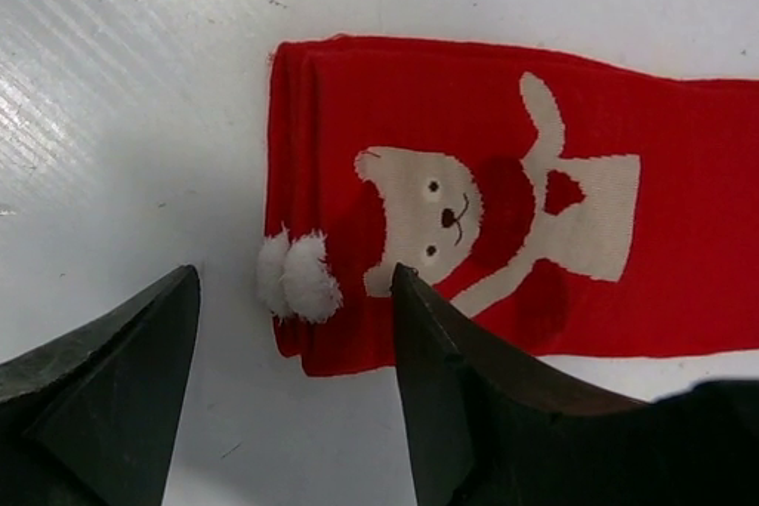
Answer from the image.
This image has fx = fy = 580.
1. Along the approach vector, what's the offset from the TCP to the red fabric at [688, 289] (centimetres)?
1.2 centimetres
